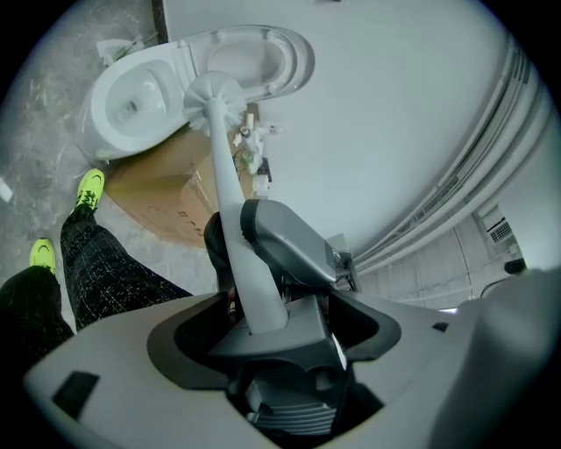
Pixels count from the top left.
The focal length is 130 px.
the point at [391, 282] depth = 1.795m.
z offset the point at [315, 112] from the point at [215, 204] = 0.280m.
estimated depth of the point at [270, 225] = 0.075m.
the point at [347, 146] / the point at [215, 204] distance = 1.054m.
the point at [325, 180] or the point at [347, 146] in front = The point at [347, 146].
